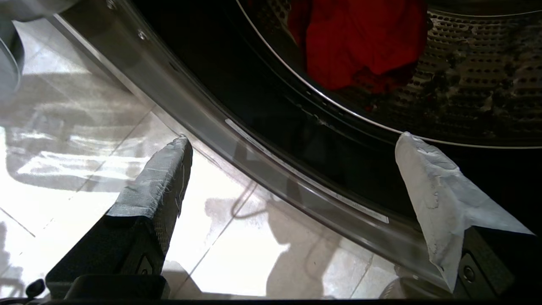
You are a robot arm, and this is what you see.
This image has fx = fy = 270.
Distance of point <96, 37> from the lens?
Options: 29.2 centimeters | 15.4 centimeters
Answer:
29.2 centimeters
Need depth of point <298, 108> from the camera.
Options: 39.0 centimeters | 9.7 centimeters | 19.4 centimeters
Answer:
39.0 centimeters
Tell me whether point <381, 17> is closer to the camera than point <363, 241>.
Options: Yes | No
Answer:
No
Which has the larger distance to the camera, point <381, 272> or point <311, 107>?
Options: point <311, 107> | point <381, 272>
Answer:
point <381, 272>
In this picture, how far from the camera is point <290, 154>?
Options: 22.6 centimeters | 36.3 centimeters
Answer:
36.3 centimeters
What's the spatial distance between point <311, 107> and point <381, 272>?
Options: 11.3 centimeters | 5.7 centimeters | 44.0 centimeters | 22.3 centimeters
Answer:
44.0 centimeters
